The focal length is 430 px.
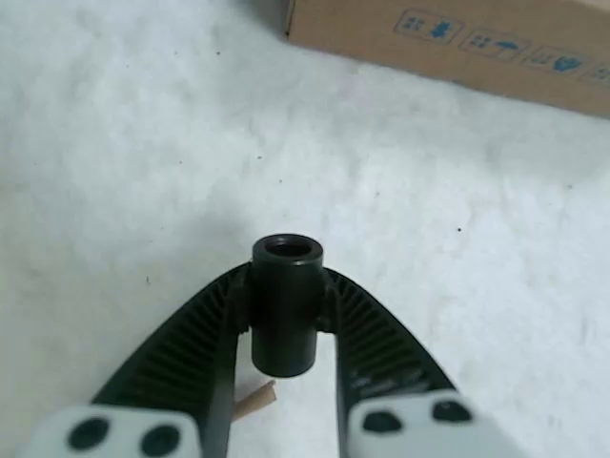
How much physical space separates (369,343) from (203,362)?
3.6cm

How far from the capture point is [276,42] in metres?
0.15

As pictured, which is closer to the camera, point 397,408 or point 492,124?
point 397,408

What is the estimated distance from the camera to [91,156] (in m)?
0.14

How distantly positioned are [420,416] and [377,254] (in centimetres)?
7.7

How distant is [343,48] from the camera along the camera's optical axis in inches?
5.88

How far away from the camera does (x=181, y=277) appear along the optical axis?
0.14m

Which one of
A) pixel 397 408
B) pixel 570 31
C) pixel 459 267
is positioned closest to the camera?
pixel 397 408

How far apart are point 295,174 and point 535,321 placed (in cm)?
9.9

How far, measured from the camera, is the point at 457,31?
132mm

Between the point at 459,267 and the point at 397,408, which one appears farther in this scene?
the point at 459,267

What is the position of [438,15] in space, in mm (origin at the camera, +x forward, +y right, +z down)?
(127, 36, -63)

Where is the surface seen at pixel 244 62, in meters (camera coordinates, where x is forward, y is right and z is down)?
(0.150, -0.025, -0.058)

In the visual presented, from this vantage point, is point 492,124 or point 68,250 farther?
point 492,124

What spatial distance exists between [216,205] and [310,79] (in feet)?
0.18

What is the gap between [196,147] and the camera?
0.471ft

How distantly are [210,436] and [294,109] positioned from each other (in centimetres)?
10.9

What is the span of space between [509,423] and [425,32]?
130 millimetres

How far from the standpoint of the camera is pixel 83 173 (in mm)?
136

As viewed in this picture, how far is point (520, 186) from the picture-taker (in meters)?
0.16

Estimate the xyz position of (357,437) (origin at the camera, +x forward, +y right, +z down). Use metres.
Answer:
(0.070, 0.007, 0.034)

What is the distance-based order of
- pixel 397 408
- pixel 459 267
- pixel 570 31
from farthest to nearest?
1. pixel 459 267
2. pixel 570 31
3. pixel 397 408

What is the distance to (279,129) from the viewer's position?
0.15 m
